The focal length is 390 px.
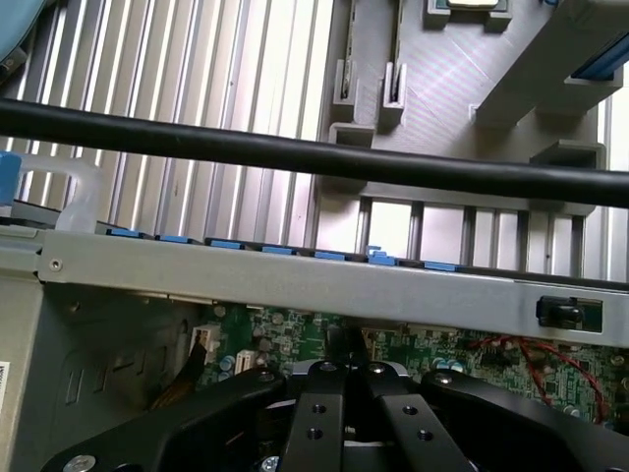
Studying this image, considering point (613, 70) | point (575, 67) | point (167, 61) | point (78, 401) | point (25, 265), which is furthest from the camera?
point (167, 61)

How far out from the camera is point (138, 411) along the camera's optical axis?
0.212 m

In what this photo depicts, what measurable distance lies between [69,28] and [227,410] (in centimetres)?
38.0

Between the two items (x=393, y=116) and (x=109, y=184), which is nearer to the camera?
(x=393, y=116)

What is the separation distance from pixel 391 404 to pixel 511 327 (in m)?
0.053

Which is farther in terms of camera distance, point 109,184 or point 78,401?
point 109,184

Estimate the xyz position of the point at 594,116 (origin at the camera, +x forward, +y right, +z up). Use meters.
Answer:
(0.290, 0.212, 0.094)

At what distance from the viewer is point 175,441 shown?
0.078 meters

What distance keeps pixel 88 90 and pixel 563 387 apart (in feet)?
1.394

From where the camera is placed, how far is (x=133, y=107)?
1.042 feet

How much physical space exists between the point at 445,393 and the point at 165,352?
0.189 m

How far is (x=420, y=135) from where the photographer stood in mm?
295

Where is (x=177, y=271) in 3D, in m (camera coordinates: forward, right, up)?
(0.124, -0.044, -0.010)

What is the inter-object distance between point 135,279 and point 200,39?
0.886 feet

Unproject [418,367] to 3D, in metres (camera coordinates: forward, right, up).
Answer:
(0.262, 0.071, -0.086)

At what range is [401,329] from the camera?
26.0cm

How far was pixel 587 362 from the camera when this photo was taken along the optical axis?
10.05 inches

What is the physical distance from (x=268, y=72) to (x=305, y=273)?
0.804ft

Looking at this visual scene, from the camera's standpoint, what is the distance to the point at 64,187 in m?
0.313

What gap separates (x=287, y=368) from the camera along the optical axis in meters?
0.268

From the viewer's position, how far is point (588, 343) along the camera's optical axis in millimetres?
117

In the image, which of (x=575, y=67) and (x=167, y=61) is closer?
(x=575, y=67)

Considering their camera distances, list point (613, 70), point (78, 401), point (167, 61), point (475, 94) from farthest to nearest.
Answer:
point (167, 61) > point (475, 94) > point (613, 70) > point (78, 401)
